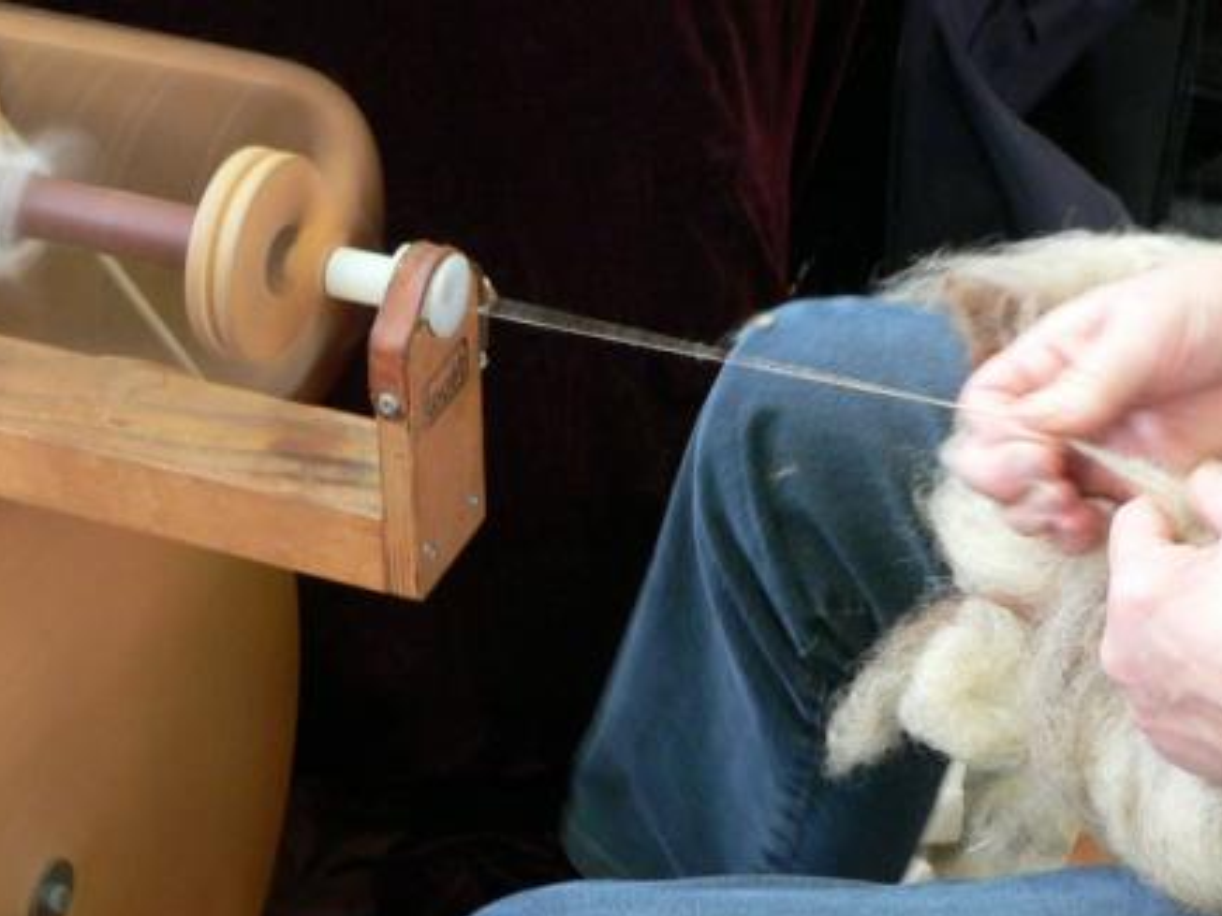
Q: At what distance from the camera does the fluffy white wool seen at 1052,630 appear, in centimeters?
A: 124.4
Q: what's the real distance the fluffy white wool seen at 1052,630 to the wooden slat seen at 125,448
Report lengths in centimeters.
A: 39.9
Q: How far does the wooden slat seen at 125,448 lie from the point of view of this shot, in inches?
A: 42.7
